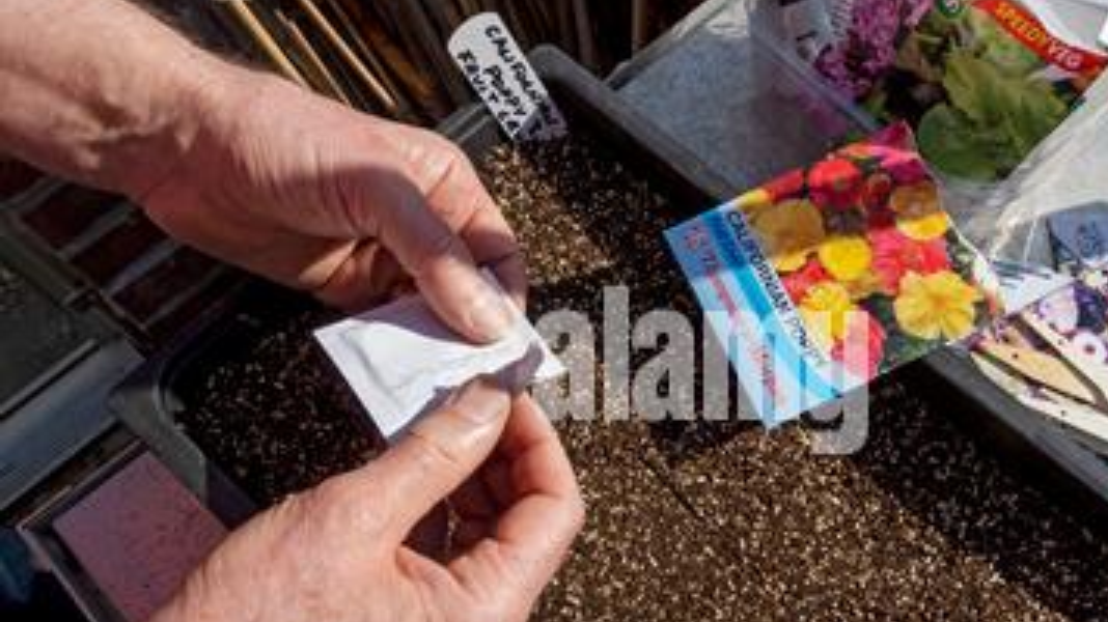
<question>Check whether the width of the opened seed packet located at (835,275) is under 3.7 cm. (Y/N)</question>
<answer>N.</answer>
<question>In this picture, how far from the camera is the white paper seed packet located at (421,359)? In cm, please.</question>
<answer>About 59.1 cm.</answer>
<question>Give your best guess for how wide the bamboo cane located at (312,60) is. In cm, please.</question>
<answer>About 0.9 cm.</answer>
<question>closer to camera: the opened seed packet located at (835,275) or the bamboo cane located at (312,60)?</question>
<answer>The opened seed packet.</answer>
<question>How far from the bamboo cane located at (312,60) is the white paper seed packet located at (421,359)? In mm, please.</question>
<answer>About 271 mm.</answer>
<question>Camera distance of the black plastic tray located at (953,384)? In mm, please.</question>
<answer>About 621 mm.</answer>
